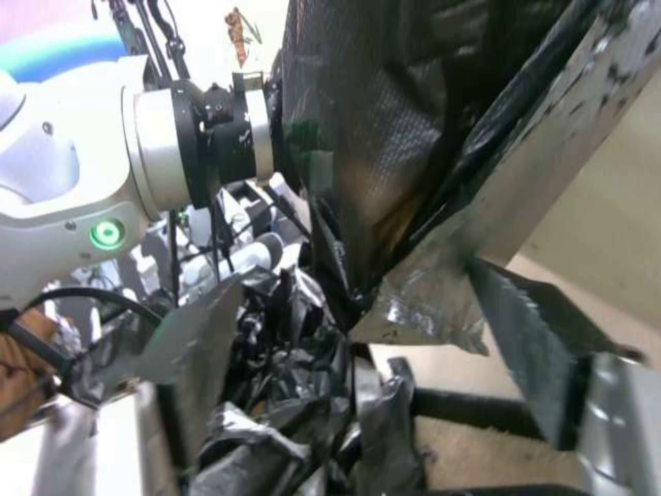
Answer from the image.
**Question:** please estimate depth for point [254, 299]
Answer in m. Reply in plain English.
**Answer:** That's 0.930 metres.

**Question:** Let me know the depth of point [428, 462]. Answer in m. Reply in plain English.
**Answer:** I'd estimate 0.603 metres.

**Question:** Figure out whether point [21, 245] or point [348, 381] is nearer the camera. Reply in plain English.
**Answer:** Closer: point [21, 245]

**Question:** What's nearer the camera in this picture, point [186, 96] or point [253, 308]? Reply in plain English.
**Answer:** Point [186, 96] is in front.

**Question:** Is point [207, 193] at less than 0.11 metres from the camera?
**Answer:** no

**Question:** Now find how far point [428, 462] is from point [186, 96]. Answer in m. Reply in plain English.
**Answer:** It's about 0.597 metres.

**Question:** Estimate the distance that separates point [253, 308] and point [348, 381]. Answer in m. Reply in plain English.
**Answer:** It's about 0.327 metres.

**Question:** Could you work out the distance between point [21, 245] and point [207, 193] (m)? Reply in plain English.
**Answer:** 0.096 metres

